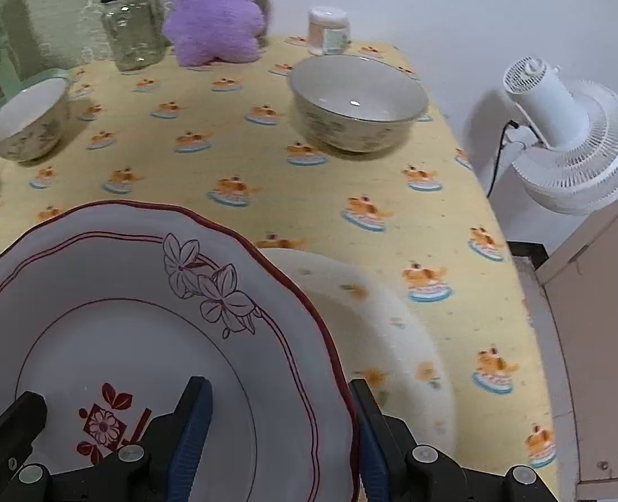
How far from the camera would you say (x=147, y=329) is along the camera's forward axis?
120 mm

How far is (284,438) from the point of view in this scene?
98 mm

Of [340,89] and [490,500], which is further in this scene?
[340,89]

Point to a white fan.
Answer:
(572, 139)

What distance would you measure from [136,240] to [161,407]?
6.2 cm

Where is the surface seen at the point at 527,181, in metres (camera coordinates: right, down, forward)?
(0.392, -0.137, 0.526)

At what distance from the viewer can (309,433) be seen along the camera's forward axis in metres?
0.093

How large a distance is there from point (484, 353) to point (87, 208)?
10.35 inches

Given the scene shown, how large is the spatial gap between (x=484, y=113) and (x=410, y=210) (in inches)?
21.12

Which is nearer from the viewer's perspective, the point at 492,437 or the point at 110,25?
the point at 492,437

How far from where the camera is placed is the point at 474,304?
0.826 feet

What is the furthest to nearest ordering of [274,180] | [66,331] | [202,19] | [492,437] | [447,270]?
[202,19]
[274,180]
[447,270]
[492,437]
[66,331]

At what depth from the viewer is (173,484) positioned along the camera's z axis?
2.42 inches

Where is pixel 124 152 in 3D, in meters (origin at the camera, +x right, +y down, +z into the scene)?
(-0.189, -0.110, 0.319)

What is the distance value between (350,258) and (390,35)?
47.0 cm

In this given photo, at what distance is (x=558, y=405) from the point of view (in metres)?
0.893

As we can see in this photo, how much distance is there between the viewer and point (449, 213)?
0.989 feet

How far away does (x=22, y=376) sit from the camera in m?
0.104
